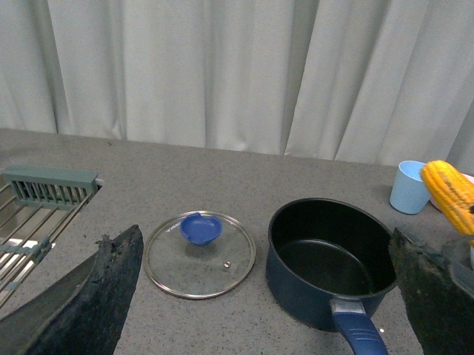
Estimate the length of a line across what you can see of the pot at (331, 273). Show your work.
Actual span: about 17.7 cm
Edge pixels: (326, 330), (336, 200)
Apparent span = sqrt((336 - 326)^2 + (330 - 200)^2) = 130 px
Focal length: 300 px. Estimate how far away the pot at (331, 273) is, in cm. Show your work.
Distance from the camera = focal length * actual span / apparent span = 300 * 17.7 / 130 = 40.8 cm
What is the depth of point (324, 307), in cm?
33.0
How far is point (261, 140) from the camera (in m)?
0.72
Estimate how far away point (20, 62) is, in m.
0.66
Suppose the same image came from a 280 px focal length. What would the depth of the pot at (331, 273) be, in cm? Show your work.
Distance from the camera = focal length * actual span / apparent span = 280 * 17.7 / 130 = 38.1 cm
